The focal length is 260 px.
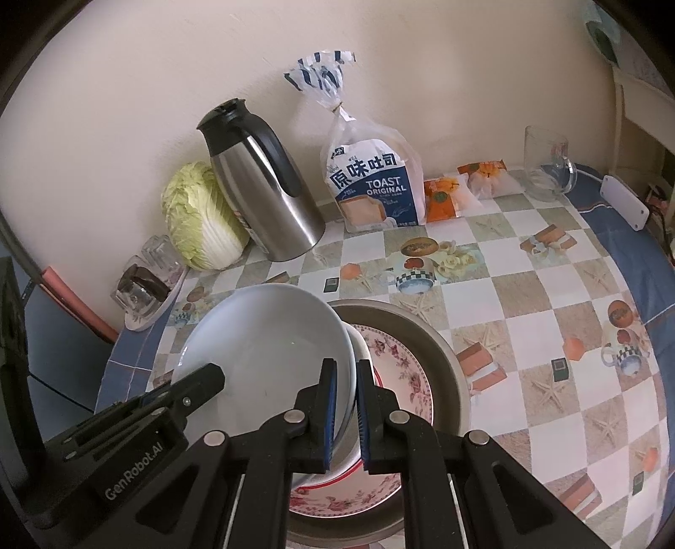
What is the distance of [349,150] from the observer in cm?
29.8

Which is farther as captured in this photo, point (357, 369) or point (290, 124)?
point (290, 124)

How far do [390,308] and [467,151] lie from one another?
1.254 ft

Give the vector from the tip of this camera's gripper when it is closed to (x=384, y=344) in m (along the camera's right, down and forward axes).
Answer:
(0.038, 0.006, 0.103)

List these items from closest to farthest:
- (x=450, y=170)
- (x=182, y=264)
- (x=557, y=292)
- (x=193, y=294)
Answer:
(x=557, y=292) < (x=450, y=170) < (x=193, y=294) < (x=182, y=264)

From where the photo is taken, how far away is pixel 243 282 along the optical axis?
0.438 m

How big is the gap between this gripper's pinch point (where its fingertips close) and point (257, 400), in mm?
63

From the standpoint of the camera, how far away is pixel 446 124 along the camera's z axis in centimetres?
36.5

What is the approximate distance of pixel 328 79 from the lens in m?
0.276

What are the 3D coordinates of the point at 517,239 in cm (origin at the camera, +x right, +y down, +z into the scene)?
(24.7, -8.1, 29.7)

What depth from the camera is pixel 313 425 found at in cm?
7.6

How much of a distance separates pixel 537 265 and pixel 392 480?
301 mm

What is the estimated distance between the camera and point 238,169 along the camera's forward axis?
315mm

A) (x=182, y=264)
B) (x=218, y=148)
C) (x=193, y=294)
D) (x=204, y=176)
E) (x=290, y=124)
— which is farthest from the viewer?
(x=182, y=264)

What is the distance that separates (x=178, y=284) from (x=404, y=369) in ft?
1.729

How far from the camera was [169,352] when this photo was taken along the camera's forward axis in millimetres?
400

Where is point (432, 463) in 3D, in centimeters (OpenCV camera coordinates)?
(2.4, 4.3, 5.4)

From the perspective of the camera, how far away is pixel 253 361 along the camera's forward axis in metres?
0.160

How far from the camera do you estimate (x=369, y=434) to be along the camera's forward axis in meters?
0.072

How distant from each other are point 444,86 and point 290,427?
50.2cm

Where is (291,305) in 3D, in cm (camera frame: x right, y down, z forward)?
(-2.9, 0.4, 14.9)

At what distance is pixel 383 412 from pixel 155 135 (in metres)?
0.645

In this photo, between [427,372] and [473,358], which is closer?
[427,372]

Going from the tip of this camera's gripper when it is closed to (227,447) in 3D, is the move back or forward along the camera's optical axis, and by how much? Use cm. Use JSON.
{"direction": "back", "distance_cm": 6.8}

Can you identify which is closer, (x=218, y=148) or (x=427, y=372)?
(x=427, y=372)

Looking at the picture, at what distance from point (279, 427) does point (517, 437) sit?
0.750 feet

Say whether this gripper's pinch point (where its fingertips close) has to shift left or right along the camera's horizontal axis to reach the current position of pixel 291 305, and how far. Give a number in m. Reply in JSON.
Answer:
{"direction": "left", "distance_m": 0.030}
